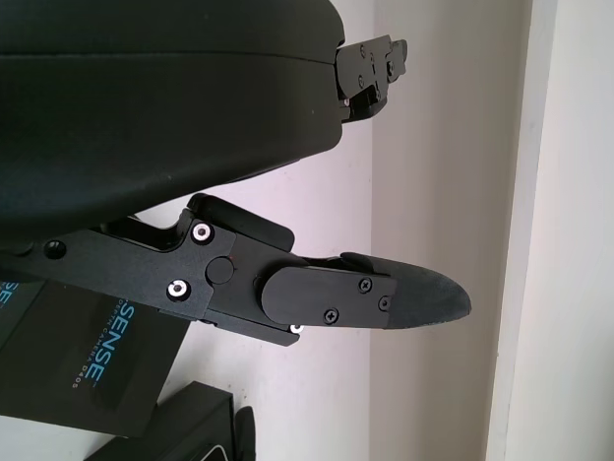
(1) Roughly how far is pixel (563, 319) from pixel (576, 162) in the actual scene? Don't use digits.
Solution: one hundred ninety-seven millimetres
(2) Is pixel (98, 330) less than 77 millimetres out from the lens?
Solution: nope
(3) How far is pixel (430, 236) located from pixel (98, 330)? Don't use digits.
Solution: four hundred twenty-eight millimetres
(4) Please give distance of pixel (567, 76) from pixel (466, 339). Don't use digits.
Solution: three hundred thirty-six millimetres
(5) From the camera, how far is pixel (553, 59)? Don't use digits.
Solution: four hundred twenty-eight millimetres
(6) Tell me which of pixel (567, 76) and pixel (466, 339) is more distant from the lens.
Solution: pixel (466, 339)
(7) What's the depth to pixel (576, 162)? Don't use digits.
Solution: four hundred forty-two millimetres
